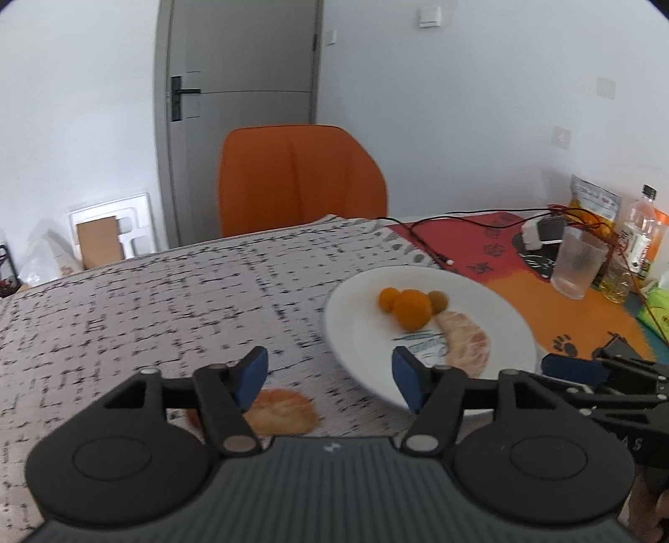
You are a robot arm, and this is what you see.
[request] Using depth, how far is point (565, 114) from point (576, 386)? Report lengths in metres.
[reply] 0.794 m.
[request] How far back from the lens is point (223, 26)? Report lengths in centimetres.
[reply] 111.6 cm.
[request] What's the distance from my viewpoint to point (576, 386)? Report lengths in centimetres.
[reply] 12.7 cm.
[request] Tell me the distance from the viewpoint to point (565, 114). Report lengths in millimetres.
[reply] 548 mm.
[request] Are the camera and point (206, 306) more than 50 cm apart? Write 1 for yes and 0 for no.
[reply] 0
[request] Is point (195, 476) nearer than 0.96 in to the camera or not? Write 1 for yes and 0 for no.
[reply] 0
